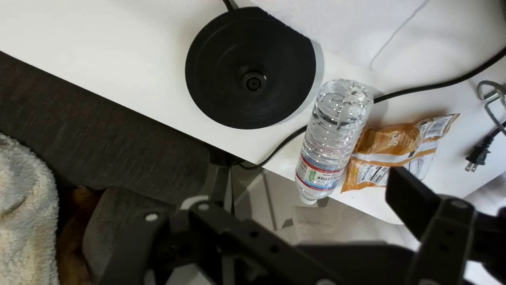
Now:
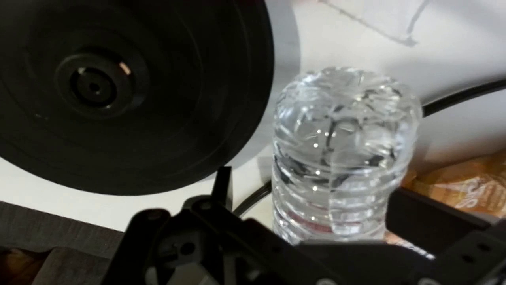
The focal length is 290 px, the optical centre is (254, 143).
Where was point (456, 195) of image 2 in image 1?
[387, 138]
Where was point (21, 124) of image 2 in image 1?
[213, 94]
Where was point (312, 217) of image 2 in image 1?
[325, 138]
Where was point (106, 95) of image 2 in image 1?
[257, 86]
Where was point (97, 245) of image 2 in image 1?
[144, 185]
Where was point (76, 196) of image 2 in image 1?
[211, 130]
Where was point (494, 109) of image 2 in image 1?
[410, 100]
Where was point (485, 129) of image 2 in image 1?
[406, 109]
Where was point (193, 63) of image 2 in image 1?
[285, 75]
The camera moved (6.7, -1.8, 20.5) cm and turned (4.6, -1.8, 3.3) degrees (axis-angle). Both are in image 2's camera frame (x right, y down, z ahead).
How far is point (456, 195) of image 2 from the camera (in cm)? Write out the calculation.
In image 1: (387, 138)
Lens distortion: small
With the camera's turn undone = (387, 138) rotated by (-4.6, 1.8, -3.3) degrees = (398, 153)
Parallax in x = 398 − 456 = -58 px
Pixels from centre = 398 − 254 = 144 px
Depth = (focal length × move right − pixels from centre × move ahead) ÷ parallax = (290 × 6.7 − 144 × 20.5) ÷ (-58) = (1943 − 2952) ÷ (-58) = -1009 ÷ (-58) = 17.4 cm
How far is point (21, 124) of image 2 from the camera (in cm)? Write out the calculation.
In image 1: (213, 94)
Lens distortion: small
With the camera's turn undone = (213, 94) rotated by (-4.6, 1.8, -3.3) degrees = (221, 120)
Parallax in x = 221 − 21 = 200 px
Pixels from centre = 221 − 254 = -33 px
Depth = (focal length × move right − pixels from centre × move ahead) ÷ parallax = (290 × 6.7 − (-33) × 20.5) ÷ 200 = (1943 − (-676.5)) ÷ 200 = 2619.5 ÷ 200 = 13.1 cm
